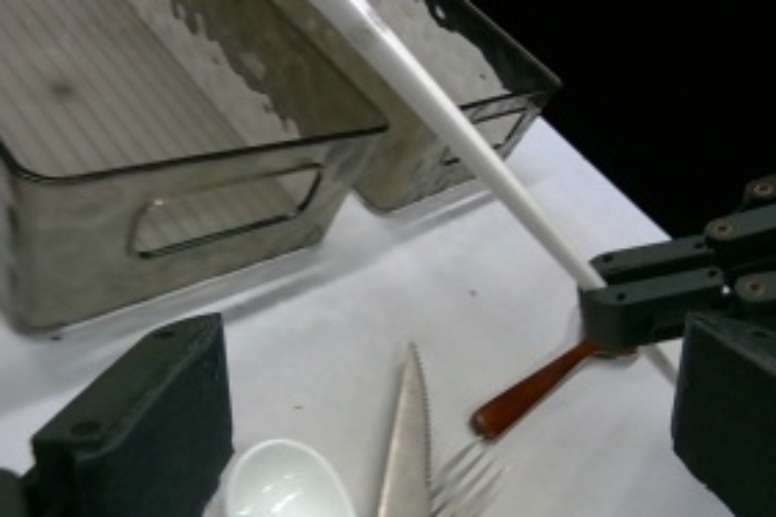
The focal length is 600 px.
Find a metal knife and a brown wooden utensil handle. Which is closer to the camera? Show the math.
Metal knife: at (404, 504), depth: about 22.8 cm
Brown wooden utensil handle: at (498, 416), depth: about 28.4 cm
Depths: 22.8 < 28.4
Closer: metal knife
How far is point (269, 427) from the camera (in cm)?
23.4
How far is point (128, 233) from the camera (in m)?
0.20
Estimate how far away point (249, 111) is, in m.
0.32
